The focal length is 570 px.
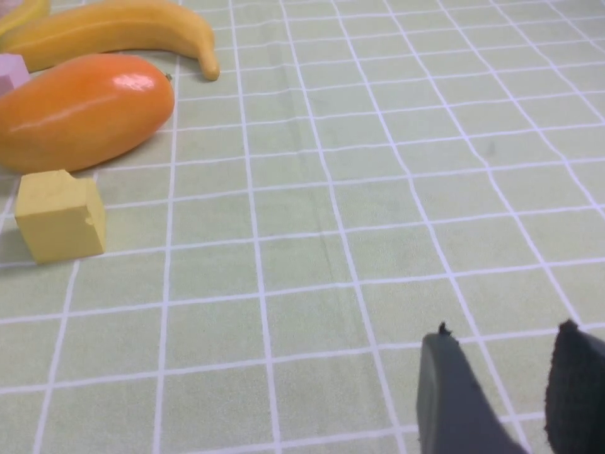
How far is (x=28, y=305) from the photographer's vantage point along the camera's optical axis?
0.280 m

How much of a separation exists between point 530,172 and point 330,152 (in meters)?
0.118

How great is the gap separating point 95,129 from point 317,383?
0.672ft

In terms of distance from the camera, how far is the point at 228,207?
13.02 inches

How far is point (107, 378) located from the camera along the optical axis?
0.249 meters

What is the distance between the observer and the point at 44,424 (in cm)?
23.3

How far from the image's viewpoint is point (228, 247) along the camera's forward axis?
1.006 ft

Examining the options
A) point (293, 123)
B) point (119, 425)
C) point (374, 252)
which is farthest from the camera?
point (293, 123)

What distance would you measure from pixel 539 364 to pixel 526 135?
172 mm

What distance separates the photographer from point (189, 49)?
17.99 inches

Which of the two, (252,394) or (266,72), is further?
(266,72)

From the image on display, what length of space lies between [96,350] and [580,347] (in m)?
0.215

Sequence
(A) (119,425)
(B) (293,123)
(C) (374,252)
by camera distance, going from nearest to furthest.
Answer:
(A) (119,425), (C) (374,252), (B) (293,123)

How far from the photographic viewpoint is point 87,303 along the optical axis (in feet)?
0.920

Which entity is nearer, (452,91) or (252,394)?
(252,394)

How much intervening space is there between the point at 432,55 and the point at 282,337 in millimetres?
283

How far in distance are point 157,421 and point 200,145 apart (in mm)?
198

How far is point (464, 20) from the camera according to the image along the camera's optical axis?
19.18 inches

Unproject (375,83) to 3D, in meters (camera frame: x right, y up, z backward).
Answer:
(0.053, 0.105, -0.423)

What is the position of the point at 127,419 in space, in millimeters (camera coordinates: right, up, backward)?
(-73, -80, -234)

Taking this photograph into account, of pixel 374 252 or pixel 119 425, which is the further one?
pixel 374 252

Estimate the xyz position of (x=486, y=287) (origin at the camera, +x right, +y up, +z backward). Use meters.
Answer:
(0.089, -0.029, -0.280)

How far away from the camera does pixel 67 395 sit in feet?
0.796
